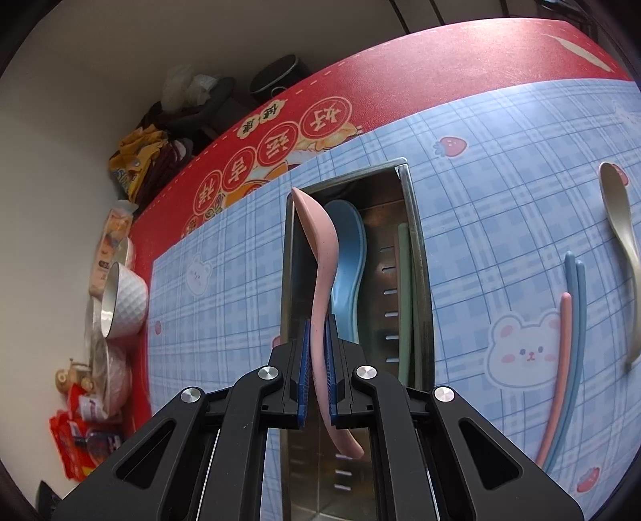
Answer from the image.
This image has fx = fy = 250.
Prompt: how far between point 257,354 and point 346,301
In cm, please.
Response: 10.9 centimeters.

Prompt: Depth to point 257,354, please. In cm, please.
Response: 21.6 centimeters.

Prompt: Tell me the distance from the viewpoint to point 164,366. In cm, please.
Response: 30.2 centimeters.

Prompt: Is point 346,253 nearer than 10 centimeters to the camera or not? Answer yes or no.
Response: No.

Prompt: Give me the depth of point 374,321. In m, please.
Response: 0.169 meters.

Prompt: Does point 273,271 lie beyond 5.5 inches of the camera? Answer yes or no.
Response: Yes.

